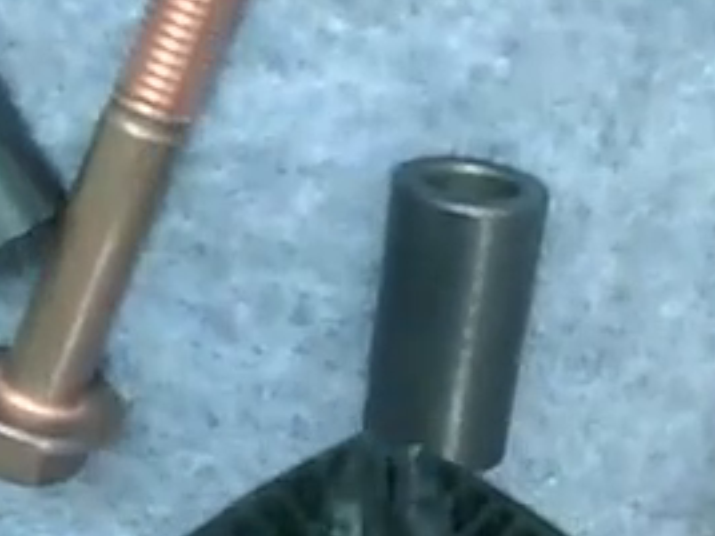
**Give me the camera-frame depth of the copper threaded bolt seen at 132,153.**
13.7 centimetres

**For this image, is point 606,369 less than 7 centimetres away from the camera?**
no

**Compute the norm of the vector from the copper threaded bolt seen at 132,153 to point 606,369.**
6.3 centimetres

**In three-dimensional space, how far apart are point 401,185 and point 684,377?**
4.6 centimetres

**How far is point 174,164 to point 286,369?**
3.1 centimetres

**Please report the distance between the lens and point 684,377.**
14.9 centimetres

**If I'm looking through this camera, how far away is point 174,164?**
14.2 centimetres

